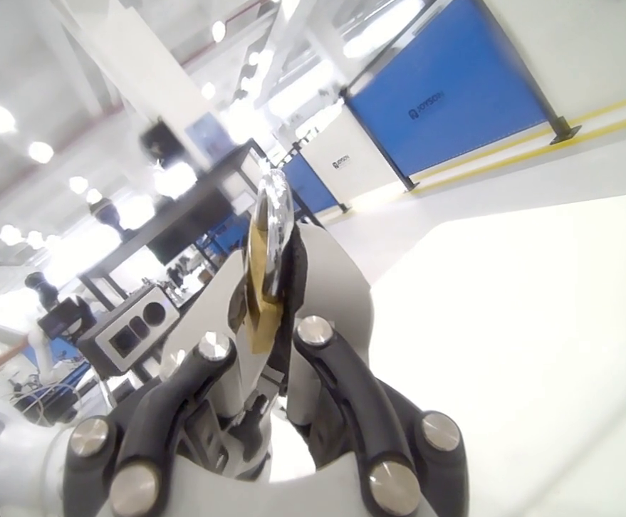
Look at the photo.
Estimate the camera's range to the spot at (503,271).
approx. 465 mm
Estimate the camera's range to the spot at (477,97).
approx. 2405 mm
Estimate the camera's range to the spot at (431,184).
approx. 3291 mm
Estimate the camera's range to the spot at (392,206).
approx. 3585 mm
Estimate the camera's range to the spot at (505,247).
approx. 506 mm
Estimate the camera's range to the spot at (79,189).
approx. 4065 mm
